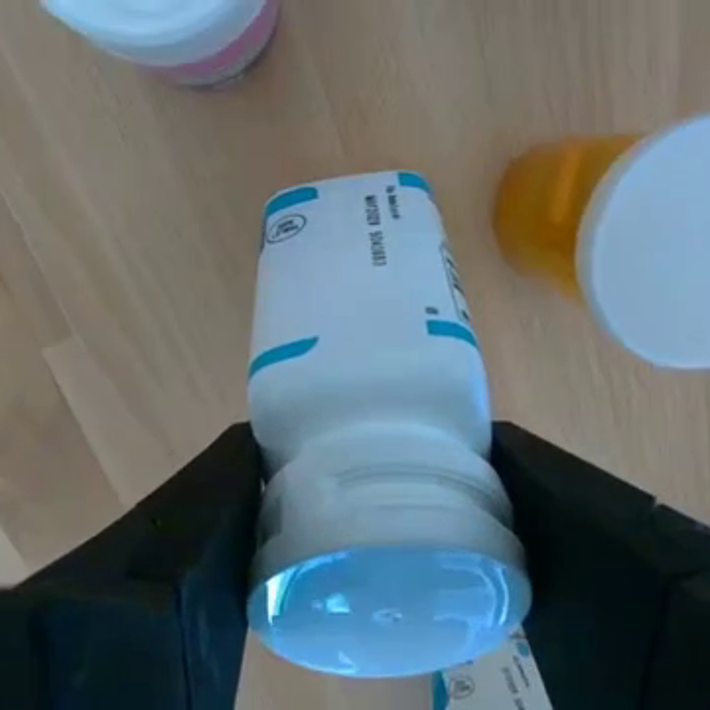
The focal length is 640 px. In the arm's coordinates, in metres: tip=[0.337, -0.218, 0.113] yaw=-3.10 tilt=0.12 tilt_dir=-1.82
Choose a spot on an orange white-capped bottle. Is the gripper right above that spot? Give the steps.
Orange white-capped bottle: at (673, 227)
Going straight down, the gripper lands at: (366, 462)
Error right in the picture ≈ 0.053 m
Error up in the picture ≈ 0.039 m
Picture right, in the arm's axes = (cos(yaw), sin(yaw)) = (cos(-3.10), sin(-3.10)) = (-0.999, -0.042)
Picture up, in the arm's axes = (-sin(yaw), cos(yaw)) = (0.042, -0.999)
Move = error right × picture right + error up × picture up = 0.053 × (-0.999, -0.042) + 0.039 × (0.042, -0.999) = (-0.051, -0.041) m
Goal = tip + move = (0.337, -0.218) + (-0.051, -0.041) = (0.286, -0.259) m
Length of the move = √((-0.051)² + (-0.041)²) = 0.065 m
Lined up (within 0.02 m)? 0.065 ≥ 0.02, so no
